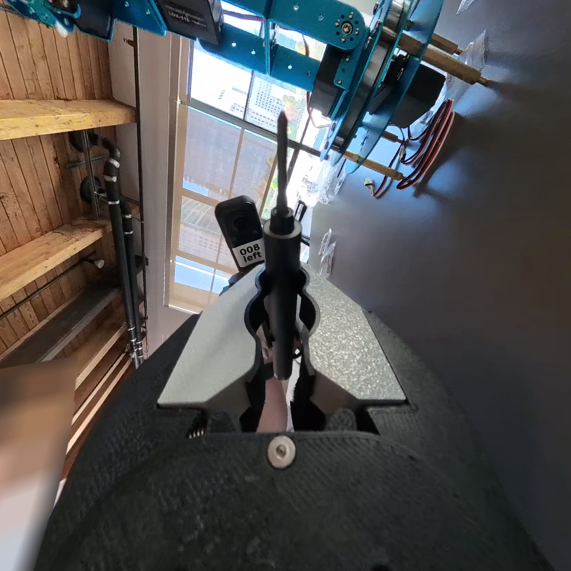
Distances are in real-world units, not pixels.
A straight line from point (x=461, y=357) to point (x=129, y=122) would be 3905mm long.
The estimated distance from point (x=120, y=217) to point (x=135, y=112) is 1266mm.
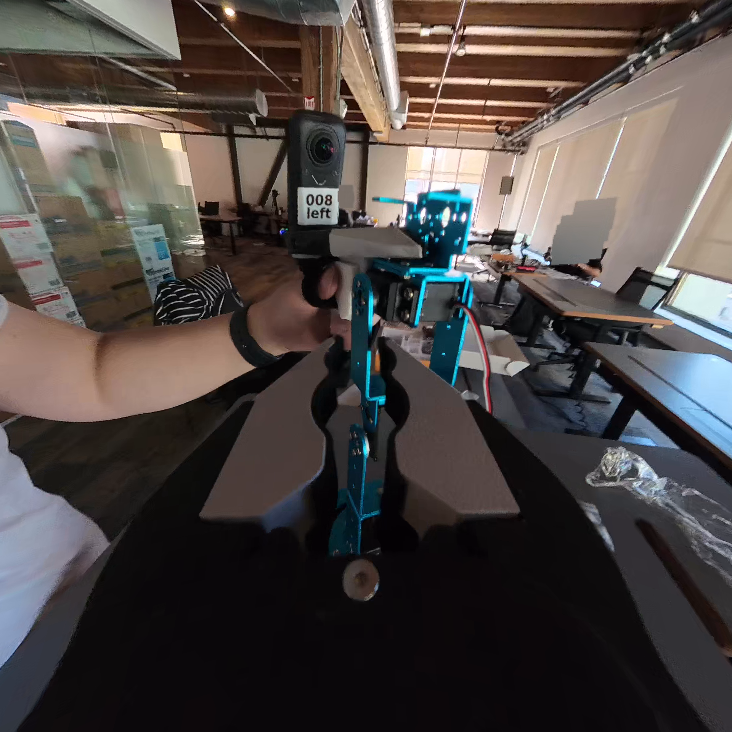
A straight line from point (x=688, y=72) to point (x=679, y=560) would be 6079mm long.
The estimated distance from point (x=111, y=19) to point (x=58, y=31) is 953mm.
